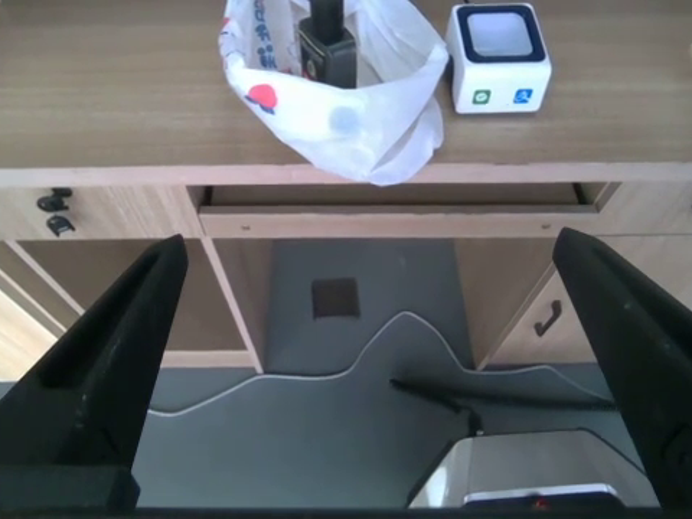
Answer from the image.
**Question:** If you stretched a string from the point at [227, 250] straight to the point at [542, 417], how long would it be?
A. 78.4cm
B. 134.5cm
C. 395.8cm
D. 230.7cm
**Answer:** A.

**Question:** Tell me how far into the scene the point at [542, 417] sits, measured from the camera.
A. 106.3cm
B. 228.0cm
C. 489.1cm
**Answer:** A.

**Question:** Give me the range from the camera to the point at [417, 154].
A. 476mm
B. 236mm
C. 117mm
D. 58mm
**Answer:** A.

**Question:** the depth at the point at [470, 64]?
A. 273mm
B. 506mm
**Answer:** B.

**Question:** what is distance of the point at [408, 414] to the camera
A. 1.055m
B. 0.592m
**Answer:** A.

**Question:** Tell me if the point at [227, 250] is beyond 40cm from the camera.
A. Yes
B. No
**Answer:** A.

